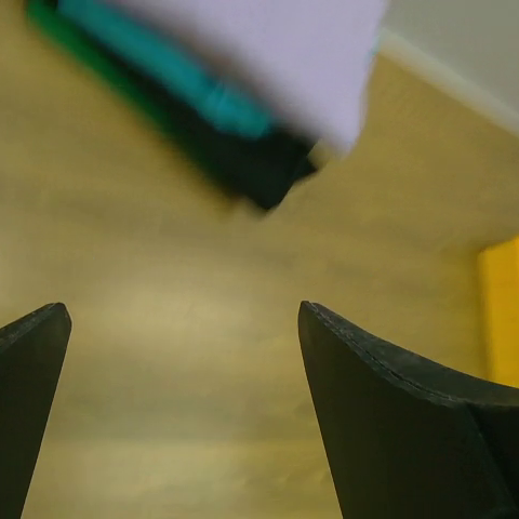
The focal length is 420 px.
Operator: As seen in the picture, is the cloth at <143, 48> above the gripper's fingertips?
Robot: yes
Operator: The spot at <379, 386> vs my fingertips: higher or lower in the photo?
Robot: lower
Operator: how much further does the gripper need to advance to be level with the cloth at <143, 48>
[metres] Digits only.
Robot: 0.237
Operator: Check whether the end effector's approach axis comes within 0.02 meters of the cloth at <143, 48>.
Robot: no
